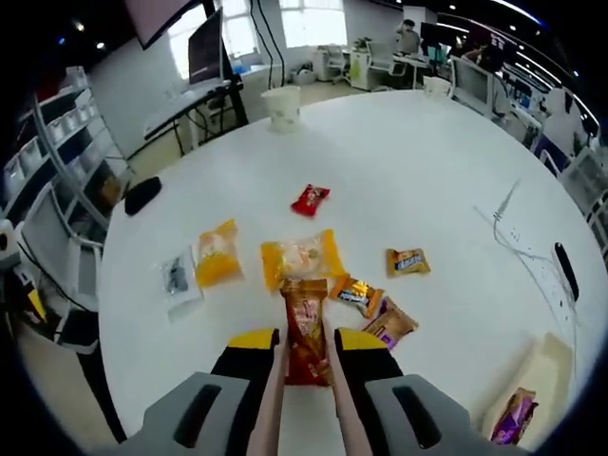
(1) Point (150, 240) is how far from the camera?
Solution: 9 inches.
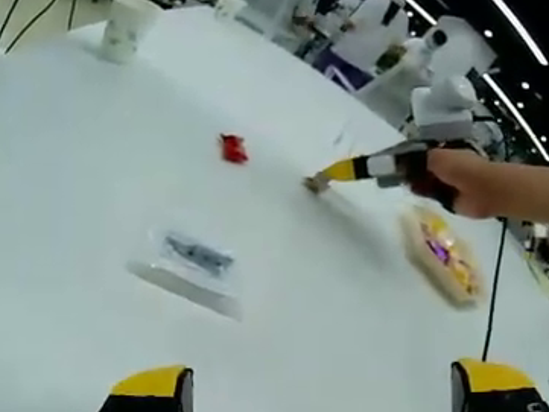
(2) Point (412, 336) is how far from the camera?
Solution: 13 inches.
